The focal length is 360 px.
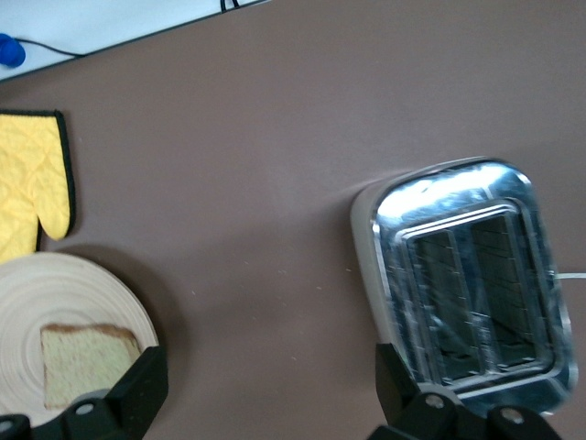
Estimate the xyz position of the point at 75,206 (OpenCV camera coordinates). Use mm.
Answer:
(-319, -21, 510)

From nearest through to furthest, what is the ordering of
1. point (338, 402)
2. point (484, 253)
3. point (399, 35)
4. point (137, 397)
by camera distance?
point (137, 397)
point (484, 253)
point (399, 35)
point (338, 402)

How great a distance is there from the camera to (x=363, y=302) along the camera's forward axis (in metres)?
0.502

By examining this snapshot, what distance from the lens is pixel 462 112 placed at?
480mm

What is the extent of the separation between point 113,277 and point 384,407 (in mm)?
446

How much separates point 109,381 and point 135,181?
0.290m

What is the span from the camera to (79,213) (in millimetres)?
514

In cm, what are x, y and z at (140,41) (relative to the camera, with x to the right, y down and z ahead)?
(-21.8, -25.3, 49.5)

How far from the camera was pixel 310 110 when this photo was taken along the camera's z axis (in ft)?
1.606

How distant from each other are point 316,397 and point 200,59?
0.510 m

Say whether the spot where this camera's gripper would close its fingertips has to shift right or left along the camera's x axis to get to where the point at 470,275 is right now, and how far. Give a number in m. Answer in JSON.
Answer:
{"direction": "right", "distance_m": 0.167}

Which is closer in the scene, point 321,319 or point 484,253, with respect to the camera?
point 484,253

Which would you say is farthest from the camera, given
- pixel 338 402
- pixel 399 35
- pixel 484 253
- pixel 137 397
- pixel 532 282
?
pixel 338 402

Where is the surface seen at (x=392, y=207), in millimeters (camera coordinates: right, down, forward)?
(86, -12, 316)

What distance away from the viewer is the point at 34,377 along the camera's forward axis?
514mm

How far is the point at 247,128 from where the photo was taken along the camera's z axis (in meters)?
0.495

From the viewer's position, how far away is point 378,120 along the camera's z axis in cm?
48.6

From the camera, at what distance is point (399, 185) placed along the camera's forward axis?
1.040 feet

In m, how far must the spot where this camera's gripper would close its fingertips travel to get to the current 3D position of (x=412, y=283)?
0.196

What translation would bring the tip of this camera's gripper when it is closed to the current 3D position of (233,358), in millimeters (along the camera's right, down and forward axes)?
(-80, 141, 352)

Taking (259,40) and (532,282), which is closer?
(532,282)

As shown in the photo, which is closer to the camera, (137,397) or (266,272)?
(137,397)

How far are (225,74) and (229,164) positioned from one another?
0.409 feet

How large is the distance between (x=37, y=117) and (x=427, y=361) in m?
0.579

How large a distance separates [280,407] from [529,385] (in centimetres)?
33.1

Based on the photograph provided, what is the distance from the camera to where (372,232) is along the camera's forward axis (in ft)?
1.055

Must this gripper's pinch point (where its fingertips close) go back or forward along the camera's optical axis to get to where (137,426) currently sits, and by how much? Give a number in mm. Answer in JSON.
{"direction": "back", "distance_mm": 43}
